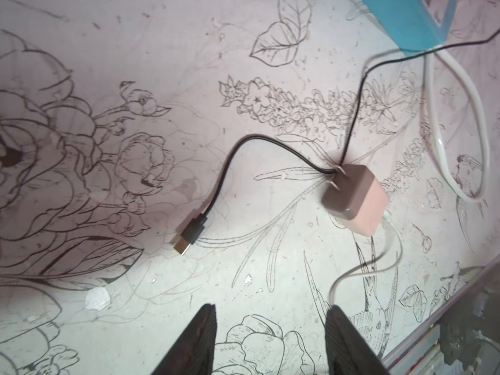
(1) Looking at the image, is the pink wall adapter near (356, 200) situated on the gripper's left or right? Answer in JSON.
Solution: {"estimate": "right"}
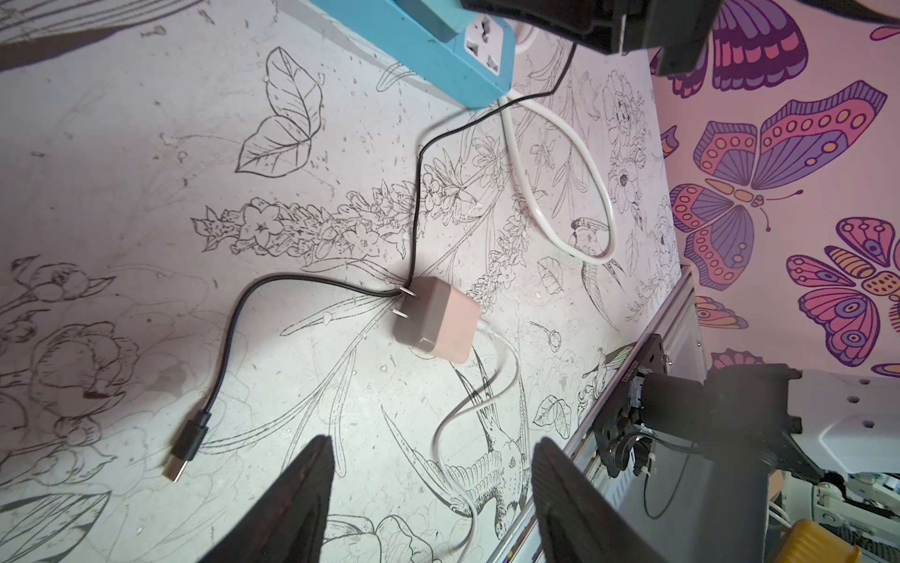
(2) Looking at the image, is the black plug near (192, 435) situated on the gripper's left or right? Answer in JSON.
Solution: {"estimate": "left"}
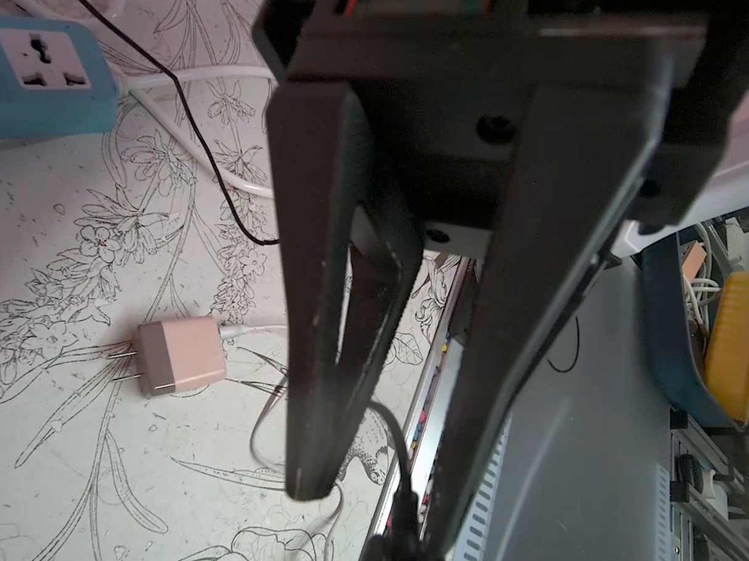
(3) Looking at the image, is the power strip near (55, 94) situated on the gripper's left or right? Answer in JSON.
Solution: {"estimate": "left"}
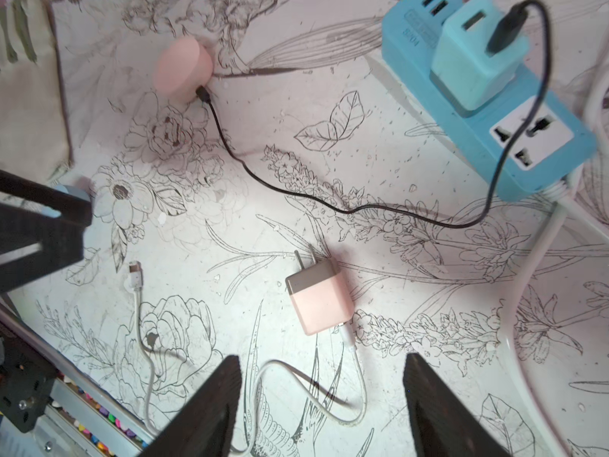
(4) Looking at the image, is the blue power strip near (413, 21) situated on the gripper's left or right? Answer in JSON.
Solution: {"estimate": "right"}
